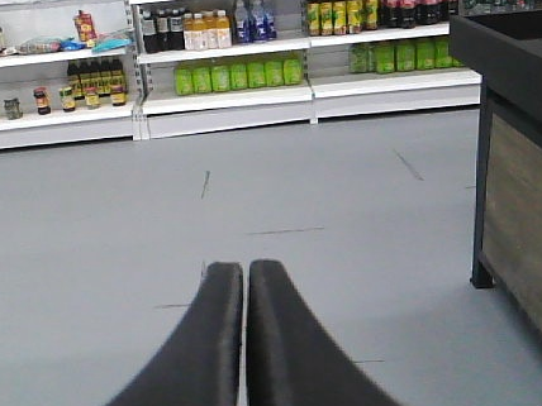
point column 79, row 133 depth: 315 cm
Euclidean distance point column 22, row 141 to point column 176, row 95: 83 cm
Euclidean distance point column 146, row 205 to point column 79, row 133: 95 cm
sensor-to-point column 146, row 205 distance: 243 cm
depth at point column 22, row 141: 314 cm
